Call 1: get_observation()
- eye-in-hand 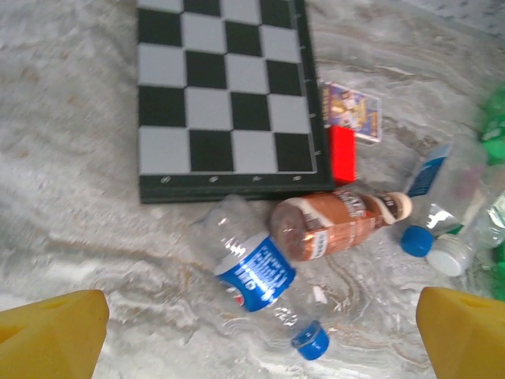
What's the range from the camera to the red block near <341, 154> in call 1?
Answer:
~32.9 centimeters
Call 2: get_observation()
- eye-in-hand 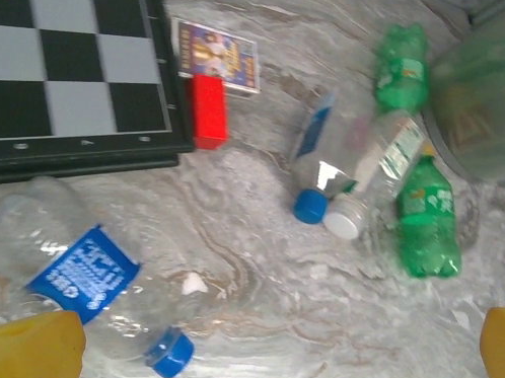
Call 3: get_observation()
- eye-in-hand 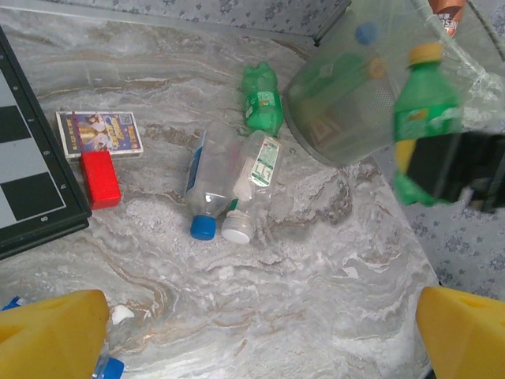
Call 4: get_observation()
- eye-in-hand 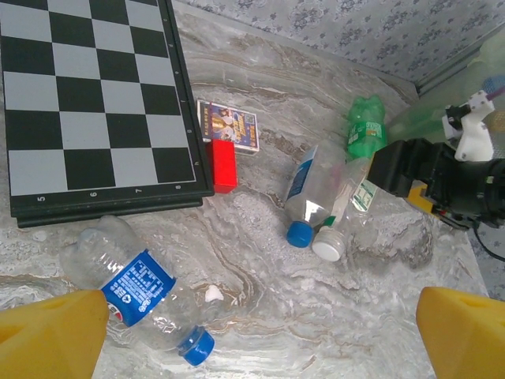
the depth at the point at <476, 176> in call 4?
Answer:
~29.2 centimeters
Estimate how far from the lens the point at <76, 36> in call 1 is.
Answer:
~29.5 centimeters
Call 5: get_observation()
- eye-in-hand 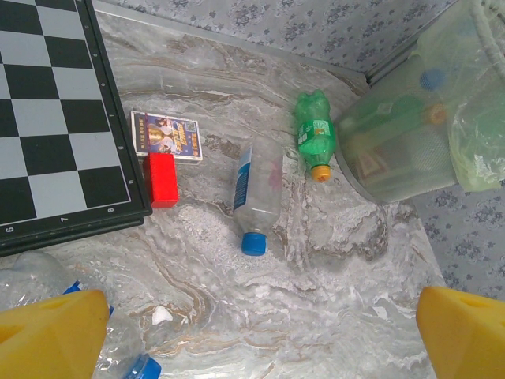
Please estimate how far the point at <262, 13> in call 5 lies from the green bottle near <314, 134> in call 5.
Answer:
~24.7 centimeters
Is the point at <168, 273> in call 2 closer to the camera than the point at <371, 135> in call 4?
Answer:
yes
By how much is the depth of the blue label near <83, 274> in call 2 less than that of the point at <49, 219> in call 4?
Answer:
3.7 centimeters
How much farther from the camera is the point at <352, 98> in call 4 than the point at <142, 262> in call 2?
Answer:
29.2 centimeters
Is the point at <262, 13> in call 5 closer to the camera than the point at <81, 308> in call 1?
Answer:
no
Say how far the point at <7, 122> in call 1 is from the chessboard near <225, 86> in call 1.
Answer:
~18.9 centimeters
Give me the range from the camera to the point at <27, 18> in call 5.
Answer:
~32.4 centimeters
